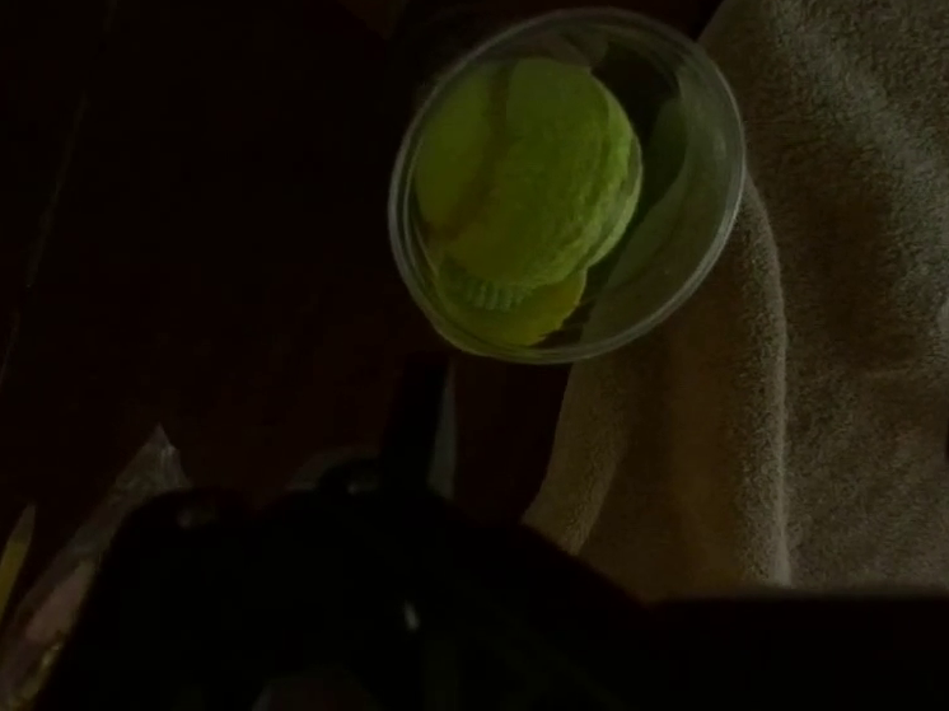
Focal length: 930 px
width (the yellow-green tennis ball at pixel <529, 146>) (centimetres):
6.0
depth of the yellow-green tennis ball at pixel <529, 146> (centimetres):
23.4
